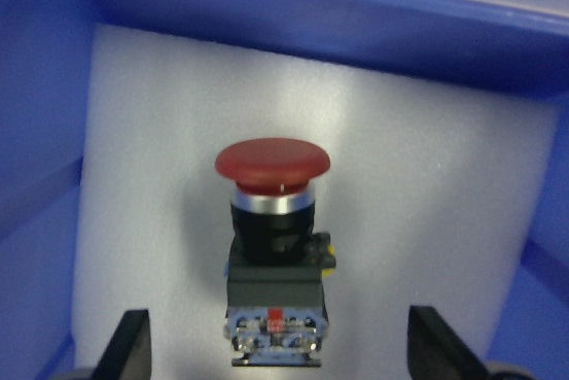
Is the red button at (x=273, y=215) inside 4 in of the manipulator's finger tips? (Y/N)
Y.
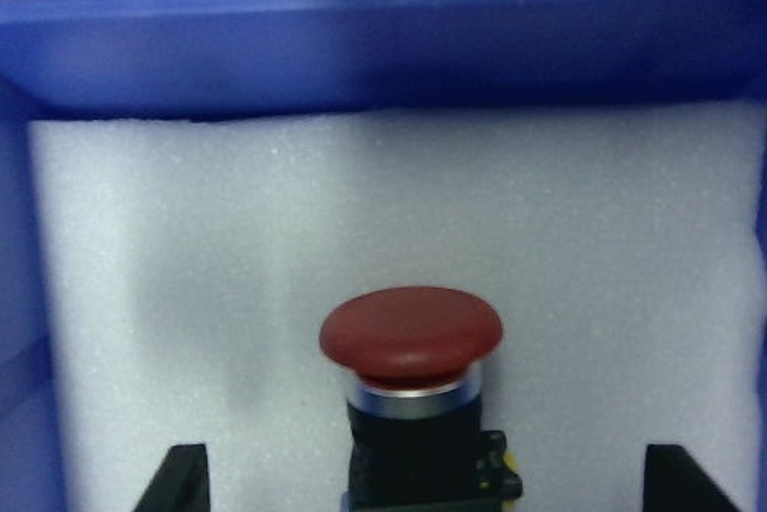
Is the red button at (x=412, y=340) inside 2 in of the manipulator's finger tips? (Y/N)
Y.
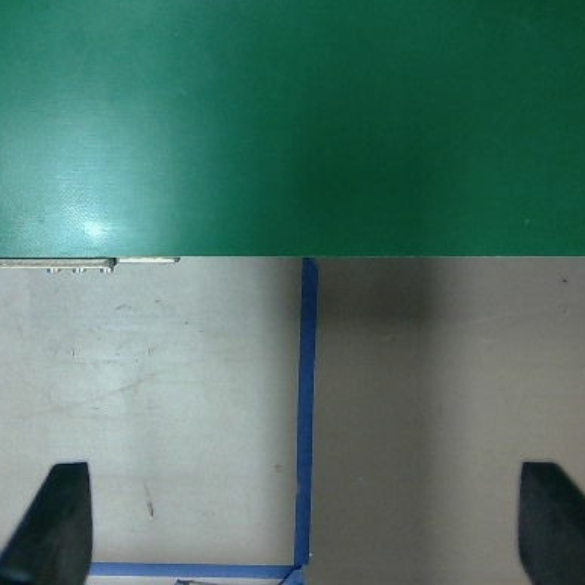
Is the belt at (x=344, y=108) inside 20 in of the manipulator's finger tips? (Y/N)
Y.
